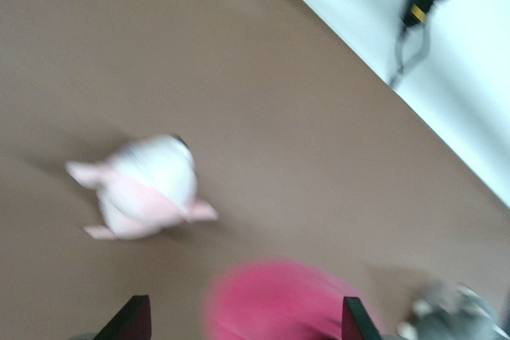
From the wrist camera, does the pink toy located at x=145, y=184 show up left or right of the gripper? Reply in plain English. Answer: With respect to the fingers, the pink toy located at x=145, y=184 is located on the left.
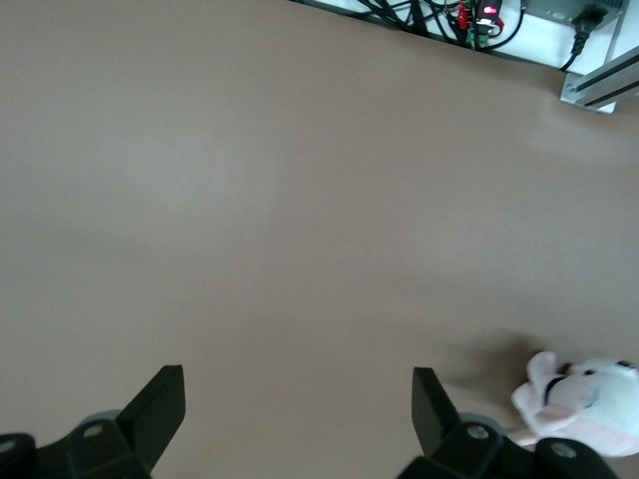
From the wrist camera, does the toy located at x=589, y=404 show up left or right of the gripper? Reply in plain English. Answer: With respect to the fingers, the toy located at x=589, y=404 is located on the right.
